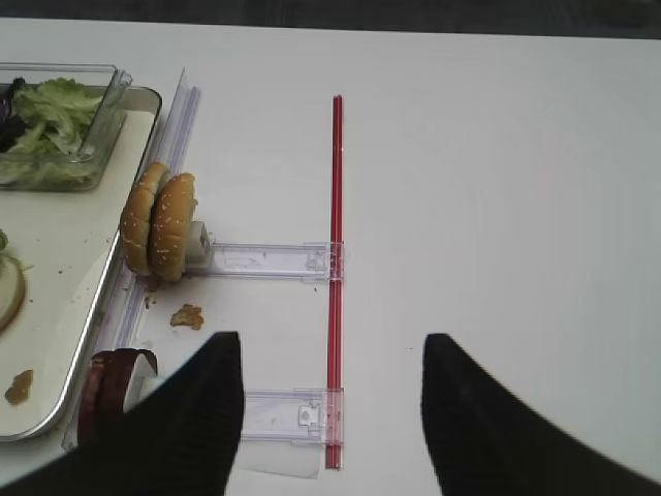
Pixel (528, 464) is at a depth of seven centimetres.
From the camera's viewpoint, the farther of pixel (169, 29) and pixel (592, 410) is pixel (169, 29).
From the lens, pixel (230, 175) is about fifty-one centimetres away.
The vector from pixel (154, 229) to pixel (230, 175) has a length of fifteen centimetres.
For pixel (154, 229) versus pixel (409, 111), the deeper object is pixel (409, 111).
